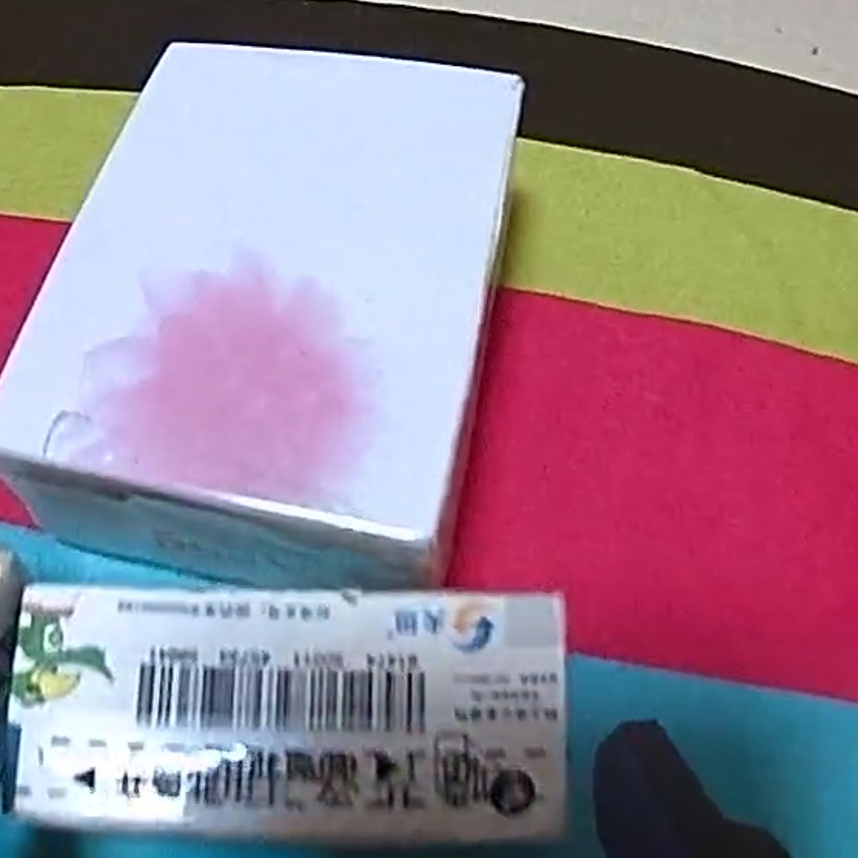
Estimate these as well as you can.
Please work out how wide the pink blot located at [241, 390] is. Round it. 0.04 meters
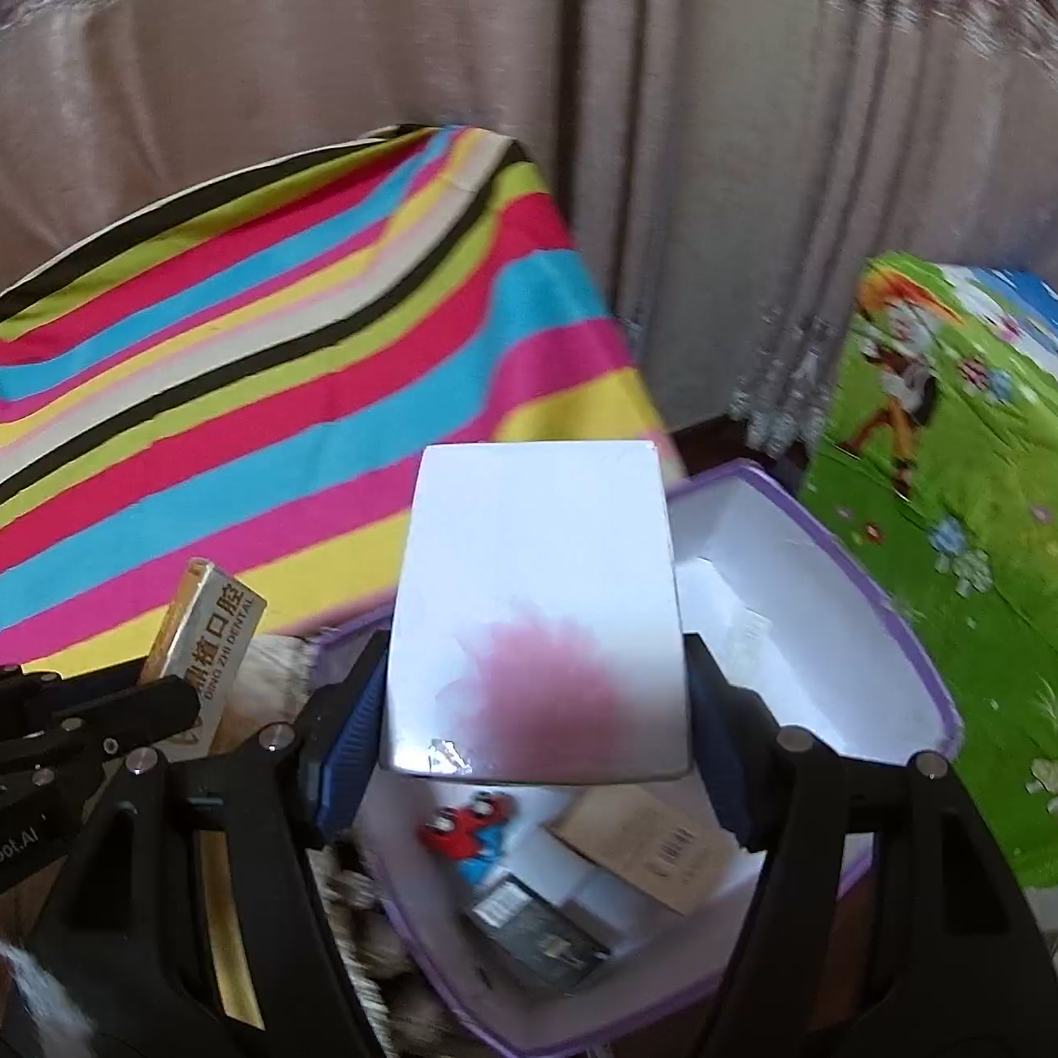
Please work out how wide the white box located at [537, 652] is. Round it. 0.06 meters
